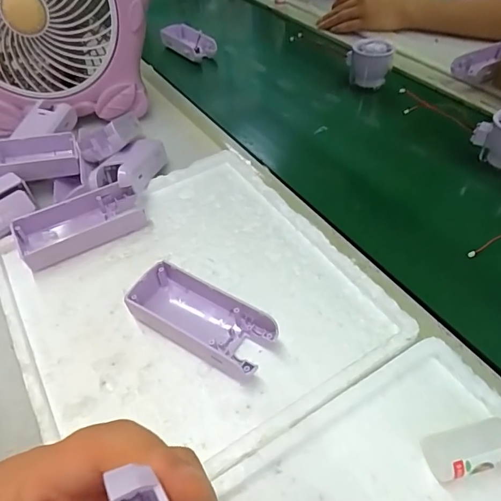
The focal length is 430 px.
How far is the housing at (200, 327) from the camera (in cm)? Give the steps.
Edges: (130, 289), (257, 367)
Real span ≈ 10.8 cm
Span in pixels = √((257 - 130)² + (367 - 289)²) = 149 px
Depth = focal length · real span / span in pixels = 430 · 10.8 / 149 = 31.2 cm
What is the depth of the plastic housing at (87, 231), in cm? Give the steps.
Edges: (17, 249), (137, 199)
Real span ≈ 11.5 cm
Span in pixels = √((137 - 17)² + (249 - 199)²) = 130 px
Depth = focal length · real span / span in pixels = 430 · 11.5 / 130 = 38.0 cm
